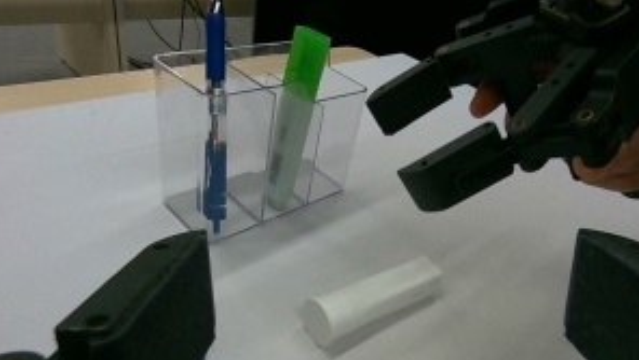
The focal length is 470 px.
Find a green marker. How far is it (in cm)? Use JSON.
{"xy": [292, 115], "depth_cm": 28.2}
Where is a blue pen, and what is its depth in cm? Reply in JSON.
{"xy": [214, 102], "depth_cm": 23.9}
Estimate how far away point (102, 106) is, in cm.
40.9
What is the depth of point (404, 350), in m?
0.260
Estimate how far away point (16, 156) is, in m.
0.329
